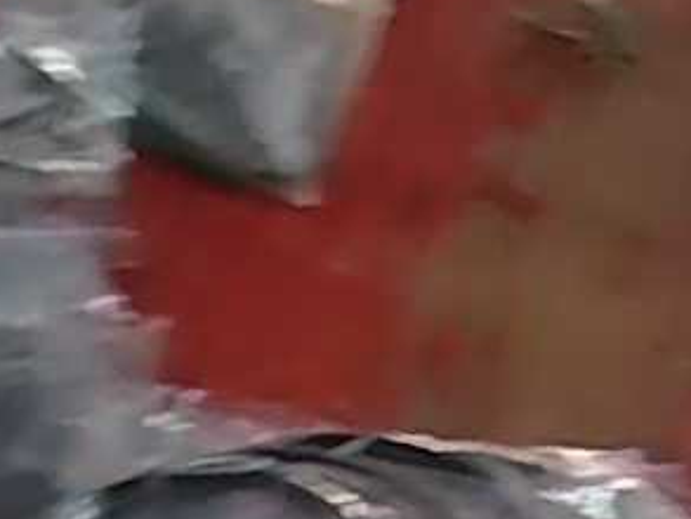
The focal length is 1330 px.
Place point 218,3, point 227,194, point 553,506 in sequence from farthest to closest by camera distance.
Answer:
point 218,3, point 227,194, point 553,506

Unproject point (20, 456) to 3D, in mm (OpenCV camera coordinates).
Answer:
(-176, 108, 727)

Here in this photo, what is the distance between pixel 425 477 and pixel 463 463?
28 millimetres

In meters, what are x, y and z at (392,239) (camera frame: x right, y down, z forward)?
(0.035, -0.014, 0.971)

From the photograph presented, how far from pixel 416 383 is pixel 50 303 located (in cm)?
24.2

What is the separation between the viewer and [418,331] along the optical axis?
90.5cm

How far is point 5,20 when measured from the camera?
1058 millimetres

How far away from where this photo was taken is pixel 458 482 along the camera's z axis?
761 millimetres

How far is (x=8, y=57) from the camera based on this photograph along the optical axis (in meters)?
1.04

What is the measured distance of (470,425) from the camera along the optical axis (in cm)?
87.7

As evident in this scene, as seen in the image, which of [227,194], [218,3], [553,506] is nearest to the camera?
[553,506]

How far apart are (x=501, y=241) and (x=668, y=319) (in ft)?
0.46

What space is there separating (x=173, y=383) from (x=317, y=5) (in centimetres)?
37.0

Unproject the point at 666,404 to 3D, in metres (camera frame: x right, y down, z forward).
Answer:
(0.215, 0.097, 0.872)

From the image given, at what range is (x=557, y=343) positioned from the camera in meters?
0.90

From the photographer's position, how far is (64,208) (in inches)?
35.16

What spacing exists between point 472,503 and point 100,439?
21.5cm

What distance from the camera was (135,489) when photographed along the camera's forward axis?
28.32 inches

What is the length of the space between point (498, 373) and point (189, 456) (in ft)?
0.77

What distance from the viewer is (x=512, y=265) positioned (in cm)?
95.6

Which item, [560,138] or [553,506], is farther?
[560,138]

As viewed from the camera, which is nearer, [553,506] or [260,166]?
[553,506]
